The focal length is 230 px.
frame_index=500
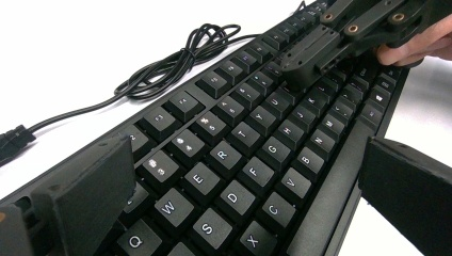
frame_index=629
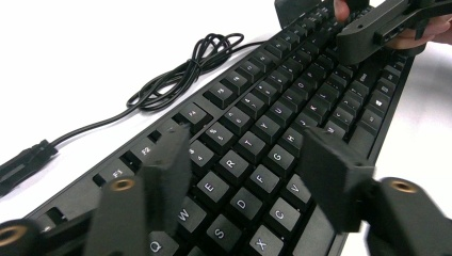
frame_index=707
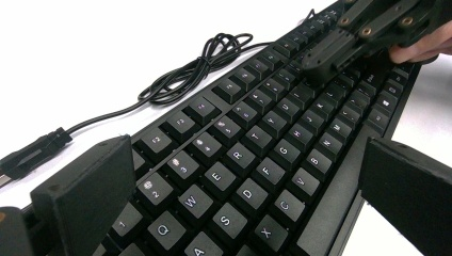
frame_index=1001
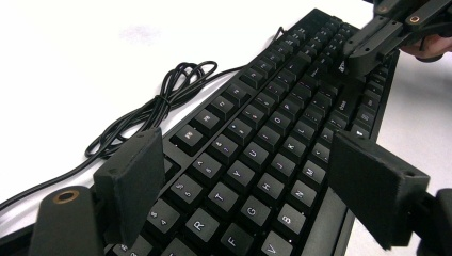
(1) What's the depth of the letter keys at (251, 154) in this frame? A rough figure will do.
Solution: 152 mm.
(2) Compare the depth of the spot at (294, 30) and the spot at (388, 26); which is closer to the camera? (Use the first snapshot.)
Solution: The spot at (388, 26).
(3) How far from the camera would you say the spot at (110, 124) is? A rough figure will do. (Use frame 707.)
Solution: 160 mm.
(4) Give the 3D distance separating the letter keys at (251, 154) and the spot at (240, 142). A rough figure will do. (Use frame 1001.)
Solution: 13 mm.
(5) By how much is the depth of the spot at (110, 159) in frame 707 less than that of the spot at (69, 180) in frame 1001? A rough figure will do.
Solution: 71 mm.
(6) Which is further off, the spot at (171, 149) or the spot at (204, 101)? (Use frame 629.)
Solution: The spot at (204, 101).
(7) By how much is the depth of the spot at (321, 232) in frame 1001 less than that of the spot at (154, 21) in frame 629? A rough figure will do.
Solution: 111 mm.
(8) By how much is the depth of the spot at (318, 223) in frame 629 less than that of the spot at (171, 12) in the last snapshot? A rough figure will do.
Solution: 159 mm.
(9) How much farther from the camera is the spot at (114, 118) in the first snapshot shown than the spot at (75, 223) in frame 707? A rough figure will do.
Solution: 93 mm.
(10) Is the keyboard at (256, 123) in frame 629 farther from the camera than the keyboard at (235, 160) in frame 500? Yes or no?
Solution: Yes.
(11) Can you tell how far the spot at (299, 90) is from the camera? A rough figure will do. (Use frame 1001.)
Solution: 202 mm.
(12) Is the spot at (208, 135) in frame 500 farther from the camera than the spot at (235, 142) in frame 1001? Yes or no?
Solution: No.
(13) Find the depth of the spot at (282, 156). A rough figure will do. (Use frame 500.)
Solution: 133 mm.
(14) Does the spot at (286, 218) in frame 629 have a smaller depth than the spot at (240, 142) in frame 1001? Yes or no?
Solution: Yes.
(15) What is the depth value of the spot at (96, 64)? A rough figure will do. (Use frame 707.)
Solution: 193 mm.
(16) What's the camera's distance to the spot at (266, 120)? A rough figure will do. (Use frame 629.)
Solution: 158 mm.
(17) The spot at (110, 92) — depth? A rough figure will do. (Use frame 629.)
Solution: 177 mm.
